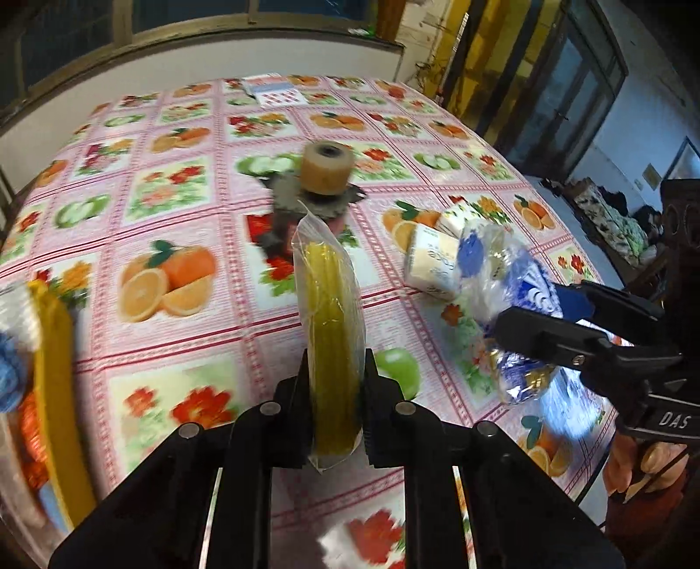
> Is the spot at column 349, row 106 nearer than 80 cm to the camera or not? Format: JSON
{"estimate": true}
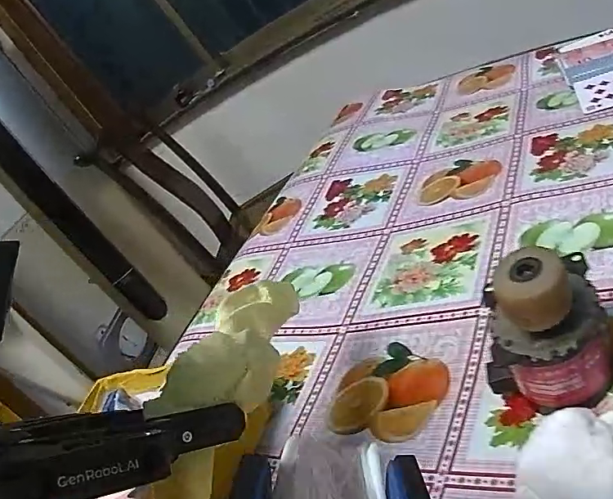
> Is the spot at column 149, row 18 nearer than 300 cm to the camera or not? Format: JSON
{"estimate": true}
